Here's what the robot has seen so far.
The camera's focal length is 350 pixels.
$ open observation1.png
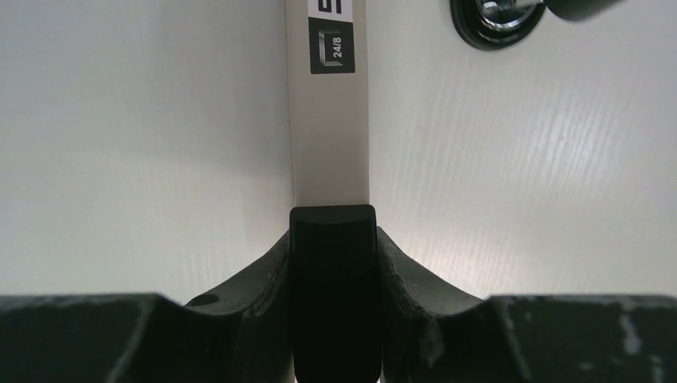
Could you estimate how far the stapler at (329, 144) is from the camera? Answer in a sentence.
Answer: It's about 10.7 cm away.
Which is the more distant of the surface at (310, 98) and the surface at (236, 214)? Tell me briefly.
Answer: The surface at (236, 214), I'd say.
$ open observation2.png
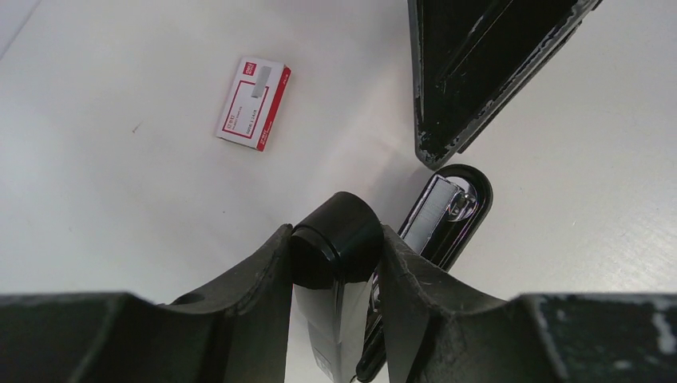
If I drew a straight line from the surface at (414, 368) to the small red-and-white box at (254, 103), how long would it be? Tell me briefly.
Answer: About 23.4 cm, straight-line.
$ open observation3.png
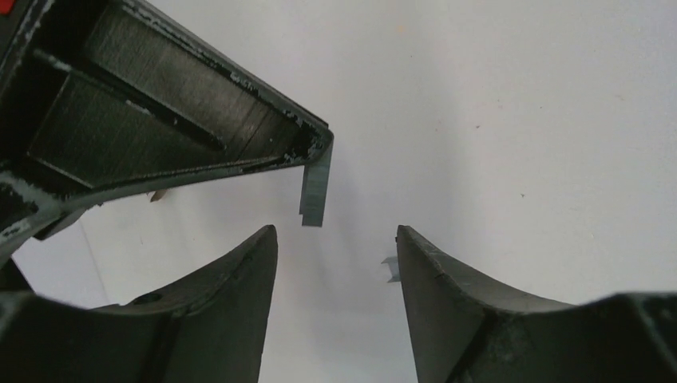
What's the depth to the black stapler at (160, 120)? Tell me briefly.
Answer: Somewhere near 10.0 cm.
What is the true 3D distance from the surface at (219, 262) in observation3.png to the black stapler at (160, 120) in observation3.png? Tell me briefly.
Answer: Roughly 4.5 cm in a straight line.
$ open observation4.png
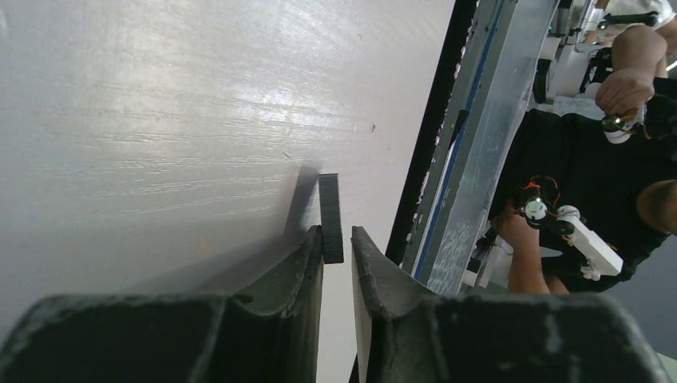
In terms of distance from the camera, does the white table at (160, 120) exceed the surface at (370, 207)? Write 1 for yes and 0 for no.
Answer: 0
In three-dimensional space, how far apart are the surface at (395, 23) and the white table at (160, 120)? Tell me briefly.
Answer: approx 12.0 cm
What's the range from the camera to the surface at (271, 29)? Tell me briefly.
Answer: Somewhere near 9.7 cm.
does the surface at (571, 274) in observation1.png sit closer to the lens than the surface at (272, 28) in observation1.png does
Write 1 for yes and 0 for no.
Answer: 0
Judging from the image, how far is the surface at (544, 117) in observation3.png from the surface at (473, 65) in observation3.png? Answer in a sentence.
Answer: It comes to 3.8 cm.
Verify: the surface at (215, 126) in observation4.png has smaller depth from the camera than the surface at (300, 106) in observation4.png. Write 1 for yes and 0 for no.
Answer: 1
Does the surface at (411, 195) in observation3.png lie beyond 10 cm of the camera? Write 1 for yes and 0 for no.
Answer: 1
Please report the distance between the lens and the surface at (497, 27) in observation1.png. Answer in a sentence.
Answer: I'd estimate 14.7 cm.
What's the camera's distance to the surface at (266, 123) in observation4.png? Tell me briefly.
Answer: Close to 10.7 cm.
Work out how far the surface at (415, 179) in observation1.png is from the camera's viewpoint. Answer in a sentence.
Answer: I'd estimate 18.0 cm.
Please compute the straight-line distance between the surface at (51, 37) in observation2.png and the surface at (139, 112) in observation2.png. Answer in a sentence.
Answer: They're about 13.2 cm apart.
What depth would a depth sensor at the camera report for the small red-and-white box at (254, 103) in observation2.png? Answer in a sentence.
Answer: It's roughly 26.3 cm from the lens.
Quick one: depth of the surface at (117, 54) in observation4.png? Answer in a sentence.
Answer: The surface at (117, 54) in observation4.png sits about 6.7 cm away.
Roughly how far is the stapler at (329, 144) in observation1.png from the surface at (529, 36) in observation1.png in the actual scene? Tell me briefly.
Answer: Estimated: 11.9 cm.
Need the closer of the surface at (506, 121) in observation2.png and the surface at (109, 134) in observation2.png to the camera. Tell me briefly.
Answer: The surface at (506, 121) in observation2.png, it seems.
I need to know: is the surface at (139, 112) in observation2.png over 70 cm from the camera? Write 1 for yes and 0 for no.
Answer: 0
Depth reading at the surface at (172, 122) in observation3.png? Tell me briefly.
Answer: Close to 10.1 cm.
